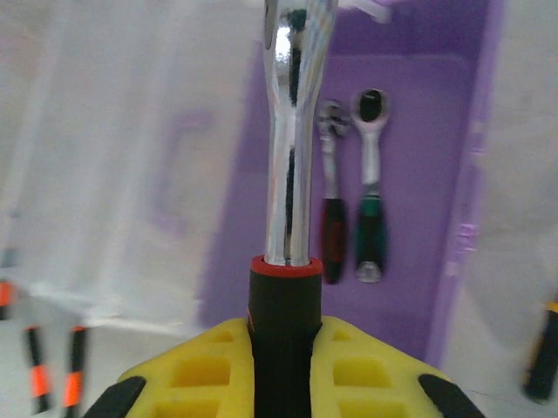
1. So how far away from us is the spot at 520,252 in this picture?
around 0.231 m
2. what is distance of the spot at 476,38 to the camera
around 0.235 m
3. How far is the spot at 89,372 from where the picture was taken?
around 0.364 m
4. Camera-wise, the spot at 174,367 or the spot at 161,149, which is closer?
the spot at 174,367
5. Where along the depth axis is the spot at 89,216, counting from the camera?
around 0.400 m
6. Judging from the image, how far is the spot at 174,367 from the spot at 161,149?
around 0.336 m
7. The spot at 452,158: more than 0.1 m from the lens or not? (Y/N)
Y
